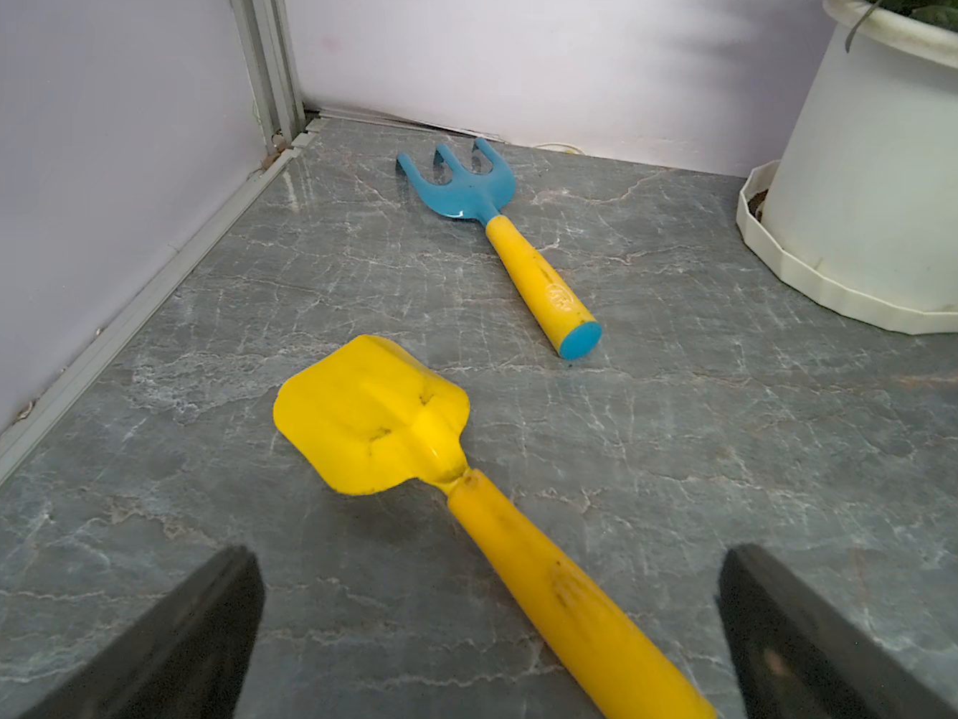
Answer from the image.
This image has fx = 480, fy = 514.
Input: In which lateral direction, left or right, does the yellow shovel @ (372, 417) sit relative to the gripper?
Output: left
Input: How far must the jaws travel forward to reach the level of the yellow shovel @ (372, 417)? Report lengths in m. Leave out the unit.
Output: 0.095
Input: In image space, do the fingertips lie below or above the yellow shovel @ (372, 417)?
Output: below
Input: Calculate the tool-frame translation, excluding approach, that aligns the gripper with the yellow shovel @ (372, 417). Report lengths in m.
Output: 0.045 to the left / 0.044 down
